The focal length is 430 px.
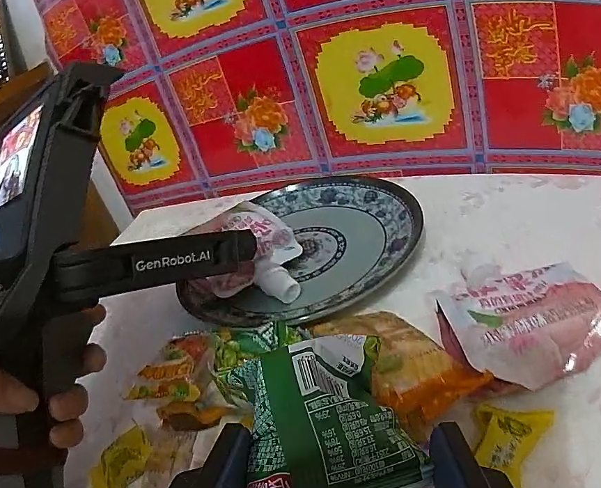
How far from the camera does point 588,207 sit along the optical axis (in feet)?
0.829

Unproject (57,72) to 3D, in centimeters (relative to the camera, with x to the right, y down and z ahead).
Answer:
(-30.6, -22.9, 44.9)

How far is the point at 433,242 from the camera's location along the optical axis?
0.271 meters

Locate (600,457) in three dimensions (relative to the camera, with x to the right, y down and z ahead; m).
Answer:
(0.117, 0.079, 0.121)

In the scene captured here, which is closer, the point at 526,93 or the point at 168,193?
the point at 526,93

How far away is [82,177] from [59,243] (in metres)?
0.029

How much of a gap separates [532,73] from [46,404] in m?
0.383

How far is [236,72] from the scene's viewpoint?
385mm

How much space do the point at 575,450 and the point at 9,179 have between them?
260mm

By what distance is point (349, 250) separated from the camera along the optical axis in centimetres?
28.5

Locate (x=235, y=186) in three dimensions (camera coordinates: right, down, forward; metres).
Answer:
(-0.072, -0.065, 0.469)

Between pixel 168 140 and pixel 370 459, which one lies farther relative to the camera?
pixel 168 140

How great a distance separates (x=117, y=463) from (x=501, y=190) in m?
0.312

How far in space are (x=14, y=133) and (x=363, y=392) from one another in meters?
0.194

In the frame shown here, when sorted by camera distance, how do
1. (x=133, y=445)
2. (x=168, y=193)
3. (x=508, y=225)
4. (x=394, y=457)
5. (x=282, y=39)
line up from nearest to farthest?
(x=394, y=457)
(x=133, y=445)
(x=508, y=225)
(x=282, y=39)
(x=168, y=193)

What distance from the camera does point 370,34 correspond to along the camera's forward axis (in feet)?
1.056

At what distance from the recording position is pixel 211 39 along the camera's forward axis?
1.219ft

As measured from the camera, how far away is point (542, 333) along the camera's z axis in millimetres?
142

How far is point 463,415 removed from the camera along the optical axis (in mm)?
162

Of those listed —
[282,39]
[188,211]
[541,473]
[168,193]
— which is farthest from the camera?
[168,193]

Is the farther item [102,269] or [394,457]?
[102,269]

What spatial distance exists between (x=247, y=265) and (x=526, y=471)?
191mm

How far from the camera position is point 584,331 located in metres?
0.139
